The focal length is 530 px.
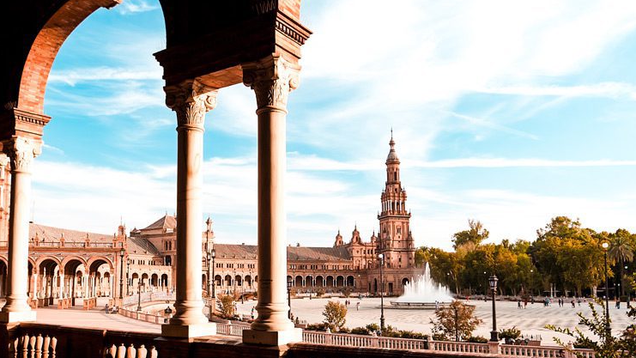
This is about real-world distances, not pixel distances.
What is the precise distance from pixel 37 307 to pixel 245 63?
168 ft

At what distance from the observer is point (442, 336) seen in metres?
26.2

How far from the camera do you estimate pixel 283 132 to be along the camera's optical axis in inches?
231

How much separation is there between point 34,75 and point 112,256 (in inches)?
2319

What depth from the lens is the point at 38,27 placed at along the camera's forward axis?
8.73 meters

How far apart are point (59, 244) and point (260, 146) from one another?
2446 inches

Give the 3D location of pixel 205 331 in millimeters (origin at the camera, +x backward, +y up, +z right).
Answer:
(-6046, -1781, -1320)

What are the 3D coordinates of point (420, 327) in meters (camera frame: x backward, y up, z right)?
(-39.97, -11.18, 7.58)

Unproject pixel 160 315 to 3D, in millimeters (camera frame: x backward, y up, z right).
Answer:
(-43892, -11581, -13403)

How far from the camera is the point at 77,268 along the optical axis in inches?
2534

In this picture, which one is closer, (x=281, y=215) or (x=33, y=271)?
(x=281, y=215)

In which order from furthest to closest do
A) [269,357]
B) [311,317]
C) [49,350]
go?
[311,317]
[49,350]
[269,357]

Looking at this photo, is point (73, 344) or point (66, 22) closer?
point (73, 344)

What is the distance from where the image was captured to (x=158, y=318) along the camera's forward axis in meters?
37.9

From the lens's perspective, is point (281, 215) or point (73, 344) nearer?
point (281, 215)

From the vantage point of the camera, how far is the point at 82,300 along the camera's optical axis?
57099mm

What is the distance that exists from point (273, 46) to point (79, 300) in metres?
59.9

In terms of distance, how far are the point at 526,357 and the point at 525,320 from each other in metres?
43.9

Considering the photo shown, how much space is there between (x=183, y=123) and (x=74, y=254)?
61.1 m

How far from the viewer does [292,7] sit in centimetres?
613

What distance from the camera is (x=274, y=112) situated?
5858mm

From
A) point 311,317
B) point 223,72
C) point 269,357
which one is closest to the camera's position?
point 269,357

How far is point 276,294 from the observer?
5.54 meters
